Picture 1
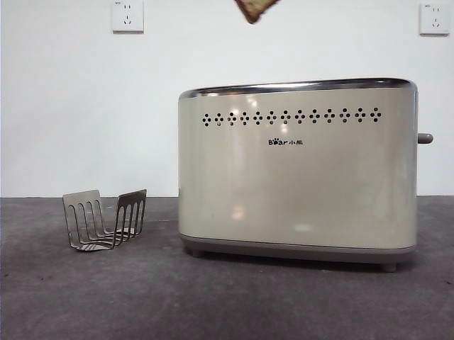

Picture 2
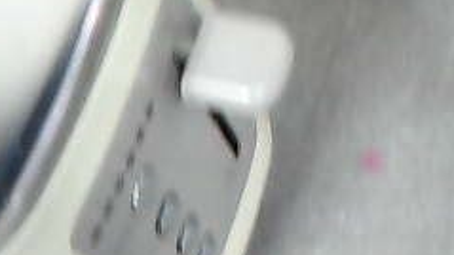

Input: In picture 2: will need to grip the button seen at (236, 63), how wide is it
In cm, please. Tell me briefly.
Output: 2.9 cm wide.
